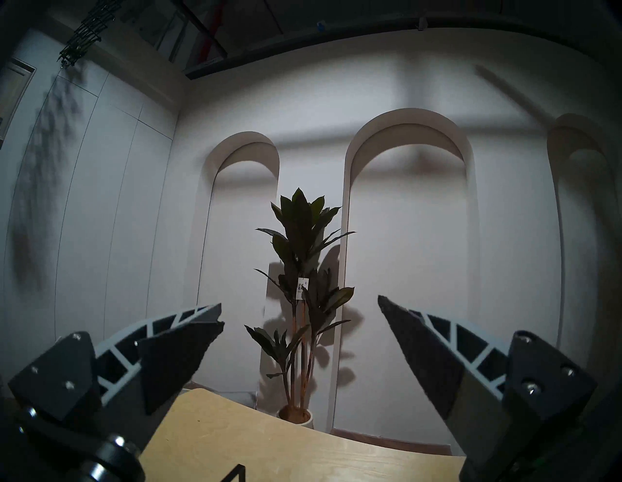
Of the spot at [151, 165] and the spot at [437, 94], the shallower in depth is the spot at [437, 94].
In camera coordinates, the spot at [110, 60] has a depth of 137 cm.
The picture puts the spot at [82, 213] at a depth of 141 cm.
